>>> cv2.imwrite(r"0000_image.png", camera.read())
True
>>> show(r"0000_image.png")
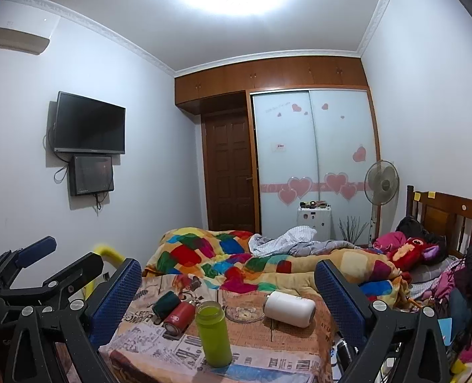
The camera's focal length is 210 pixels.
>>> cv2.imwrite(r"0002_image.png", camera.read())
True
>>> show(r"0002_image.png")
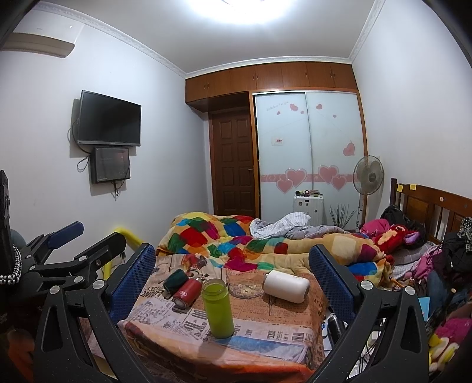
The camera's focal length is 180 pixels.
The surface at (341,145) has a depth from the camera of 7 feet.
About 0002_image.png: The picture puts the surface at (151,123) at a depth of 6 feet.
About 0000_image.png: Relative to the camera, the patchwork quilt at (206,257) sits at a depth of 4 feet.
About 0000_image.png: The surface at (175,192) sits 9 feet from the camera.
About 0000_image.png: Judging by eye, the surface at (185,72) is 8 feet from the camera.
